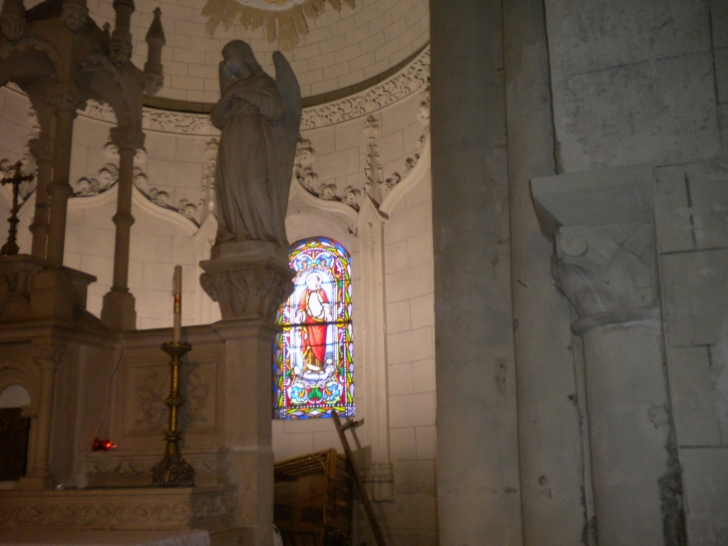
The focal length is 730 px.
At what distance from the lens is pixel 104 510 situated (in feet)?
12.6

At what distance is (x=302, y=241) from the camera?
32.1 ft

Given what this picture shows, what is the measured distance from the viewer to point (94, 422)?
468 cm

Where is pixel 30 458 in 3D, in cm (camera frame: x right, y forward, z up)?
(-199, 436, -111)

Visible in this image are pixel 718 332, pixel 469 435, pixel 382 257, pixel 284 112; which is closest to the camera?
pixel 718 332

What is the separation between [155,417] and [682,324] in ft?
11.6

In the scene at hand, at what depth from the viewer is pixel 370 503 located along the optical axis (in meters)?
7.89

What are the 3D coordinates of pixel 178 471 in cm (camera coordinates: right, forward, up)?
(-101, 397, -108)

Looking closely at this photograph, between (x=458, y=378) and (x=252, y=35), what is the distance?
8.12 m

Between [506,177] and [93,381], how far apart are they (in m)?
3.01

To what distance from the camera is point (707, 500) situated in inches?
81.0

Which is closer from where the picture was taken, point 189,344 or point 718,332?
point 718,332

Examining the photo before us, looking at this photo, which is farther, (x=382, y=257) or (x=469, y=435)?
(x=382, y=257)

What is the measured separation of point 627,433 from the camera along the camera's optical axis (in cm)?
215

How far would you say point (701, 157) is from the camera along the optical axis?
2260mm

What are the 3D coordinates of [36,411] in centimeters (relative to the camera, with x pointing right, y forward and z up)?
(-196, 437, -83)

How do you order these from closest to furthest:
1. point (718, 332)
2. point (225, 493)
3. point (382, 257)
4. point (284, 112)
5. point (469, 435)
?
point (718, 332)
point (469, 435)
point (225, 493)
point (284, 112)
point (382, 257)

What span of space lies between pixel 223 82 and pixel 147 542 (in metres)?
3.27

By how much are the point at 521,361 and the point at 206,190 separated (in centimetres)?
745

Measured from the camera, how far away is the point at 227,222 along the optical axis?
187 inches

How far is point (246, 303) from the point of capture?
4539 mm

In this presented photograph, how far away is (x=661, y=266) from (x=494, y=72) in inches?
58.7

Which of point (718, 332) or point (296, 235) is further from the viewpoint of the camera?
point (296, 235)
